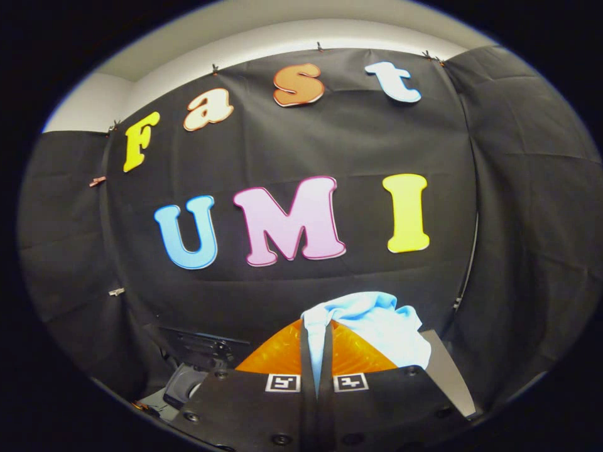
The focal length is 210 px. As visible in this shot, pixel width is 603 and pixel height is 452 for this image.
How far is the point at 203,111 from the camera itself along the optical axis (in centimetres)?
67.2

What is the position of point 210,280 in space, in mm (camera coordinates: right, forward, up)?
(-379, 759, -249)

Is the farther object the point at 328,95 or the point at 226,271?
the point at 226,271

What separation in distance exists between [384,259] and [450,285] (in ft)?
1.131

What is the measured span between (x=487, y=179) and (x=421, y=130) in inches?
12.86

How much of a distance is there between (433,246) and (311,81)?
2.793 feet

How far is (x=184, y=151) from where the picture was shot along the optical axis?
2.303 ft

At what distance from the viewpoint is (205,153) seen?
2.276ft

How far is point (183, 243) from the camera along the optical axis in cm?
75.2

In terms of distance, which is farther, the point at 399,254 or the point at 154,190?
the point at 154,190

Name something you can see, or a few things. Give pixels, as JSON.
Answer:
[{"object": "translucent orange ribbed lid", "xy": [276, 355]}, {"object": "crumpled light-blue cloth garment", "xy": [379, 326]}]

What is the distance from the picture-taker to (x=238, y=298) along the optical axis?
74.9 cm

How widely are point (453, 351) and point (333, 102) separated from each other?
53.72 inches

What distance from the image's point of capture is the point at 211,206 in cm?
71.6

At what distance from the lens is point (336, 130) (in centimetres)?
62.4

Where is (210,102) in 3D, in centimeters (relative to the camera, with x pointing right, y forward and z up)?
(-40.2, 66.4, 60.7)

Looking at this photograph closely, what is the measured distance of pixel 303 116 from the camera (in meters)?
0.632
